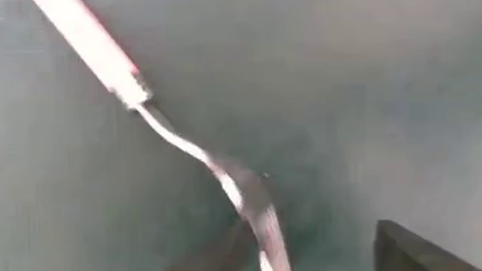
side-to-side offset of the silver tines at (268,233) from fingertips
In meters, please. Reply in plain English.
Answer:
My estimate is 0.011 meters to the left.
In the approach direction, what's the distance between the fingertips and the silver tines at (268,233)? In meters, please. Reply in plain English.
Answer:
Looks like 0.015 meters.
